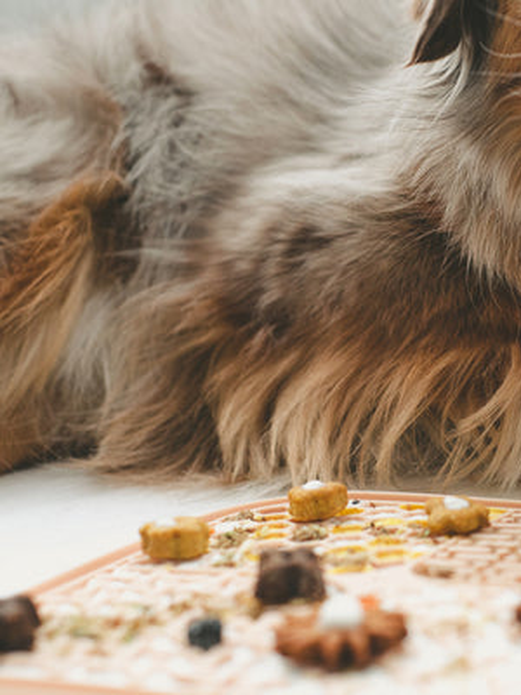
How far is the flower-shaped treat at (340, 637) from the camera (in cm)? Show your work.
Edges: (274, 632), (407, 632)
Physical size ≈ 3.9 cm
Apparent size = 407 − 274 = 133 px
Focal length ≈ 2280 px
Depth = focal length × physical size ÷ apparent size = 2280 × 3.9 ÷ 133 = 66.9 cm
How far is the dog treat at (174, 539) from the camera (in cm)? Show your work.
Edges: (140, 539), (209, 535)
Physical size ≈ 2.4 cm
Apparent size = √((209 − 140)² + (539 − 535)²) = 69 px
Depth = focal length × physical size ÷ apparent size = 2280 × 2.4 ÷ 69 = 79.3 cm
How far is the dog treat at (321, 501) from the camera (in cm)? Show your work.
Edges: (287, 501), (348, 501)
Physical size ≈ 2.2 cm
Apparent size = 348 − 287 = 61 px
Depth = focal length × physical size ÷ apparent size = 2280 × 2.2 ÷ 61 = 82.2 cm
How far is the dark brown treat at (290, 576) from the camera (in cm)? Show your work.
Edges: (255, 583), (325, 582)
Physical size ≈ 2.2 cm
Apparent size = √((325 − 255)² + (583 − 582)²) = 70 px
Depth = focal length × physical size ÷ apparent size = 2280 × 2.2 ÷ 70 = 71.7 cm
